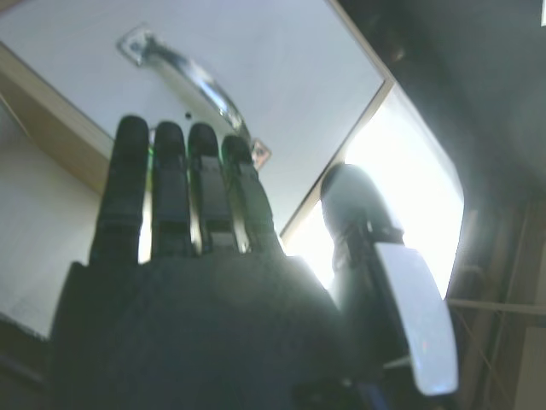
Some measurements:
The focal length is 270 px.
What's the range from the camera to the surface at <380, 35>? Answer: ~736 millimetres
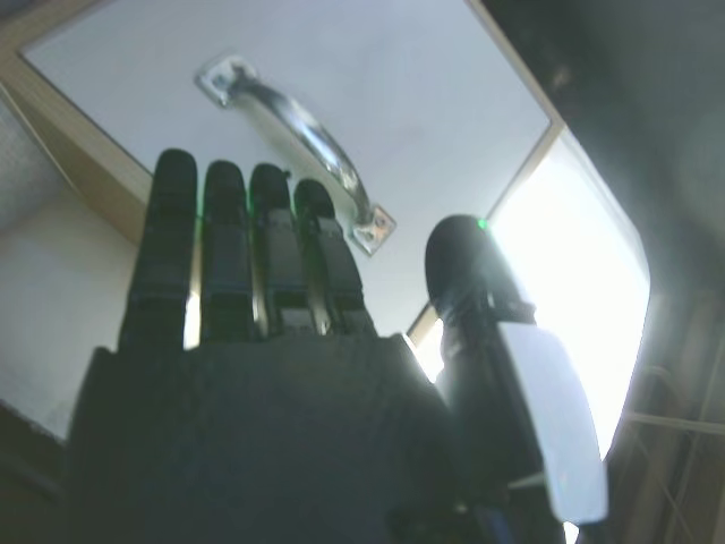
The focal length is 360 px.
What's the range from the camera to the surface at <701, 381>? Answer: ~2024 millimetres
